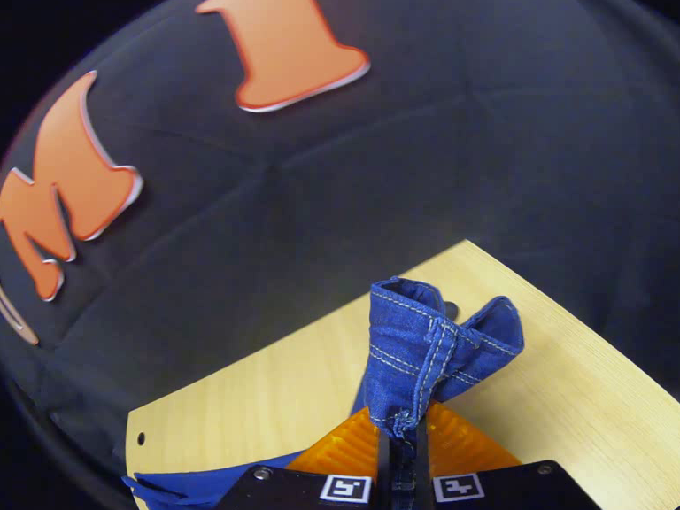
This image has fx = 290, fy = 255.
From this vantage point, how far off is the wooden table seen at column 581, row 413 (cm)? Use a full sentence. From where the picture was taken, the wooden table seen at column 581, row 413 is about 11.6 cm away.
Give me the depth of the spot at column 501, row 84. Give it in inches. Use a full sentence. In this image, the depth of the spot at column 501, row 84 is roughly 10.6 in.
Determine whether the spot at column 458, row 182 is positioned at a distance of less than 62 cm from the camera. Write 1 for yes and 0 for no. 1
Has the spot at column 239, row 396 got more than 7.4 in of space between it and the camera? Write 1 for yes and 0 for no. 1
